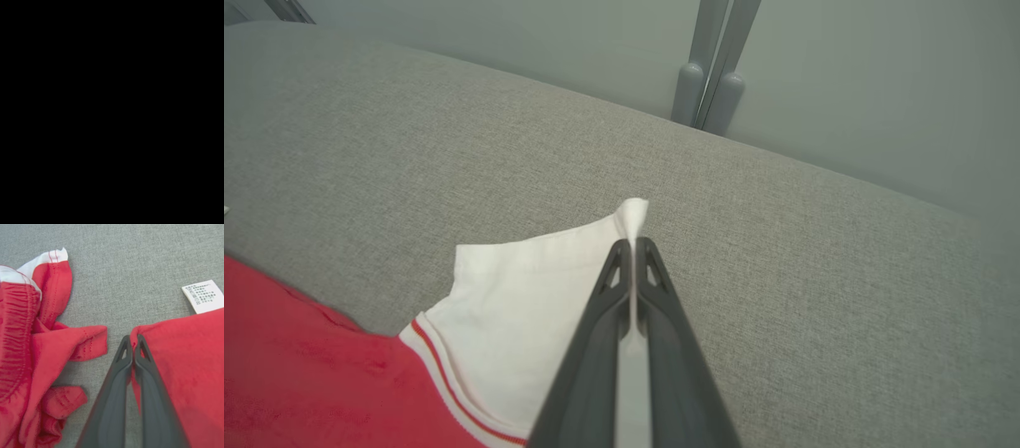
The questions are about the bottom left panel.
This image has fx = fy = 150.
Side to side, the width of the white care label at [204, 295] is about 1.1 inches.
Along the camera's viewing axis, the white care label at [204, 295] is 4.7 inches out.
